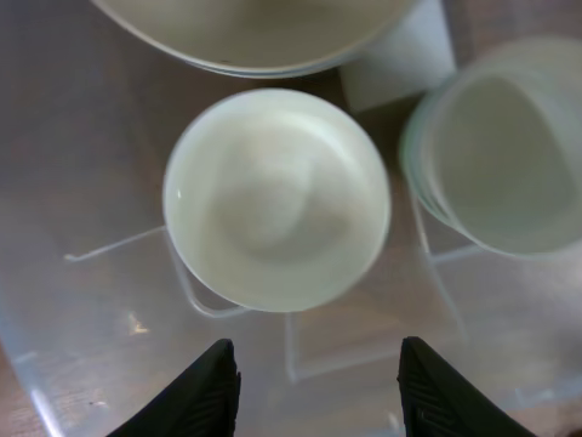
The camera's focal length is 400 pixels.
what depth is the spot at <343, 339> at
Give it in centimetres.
30 centimetres.
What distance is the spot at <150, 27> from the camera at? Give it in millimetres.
Looks like 199 millimetres.
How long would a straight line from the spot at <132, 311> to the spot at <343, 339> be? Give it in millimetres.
I'd say 160 millimetres.
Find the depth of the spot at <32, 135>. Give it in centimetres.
Roughly 28 centimetres from the viewpoint.
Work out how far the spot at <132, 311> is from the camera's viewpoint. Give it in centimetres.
The camera is 30 centimetres from the spot at <132, 311>.
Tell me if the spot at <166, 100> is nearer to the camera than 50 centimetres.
yes
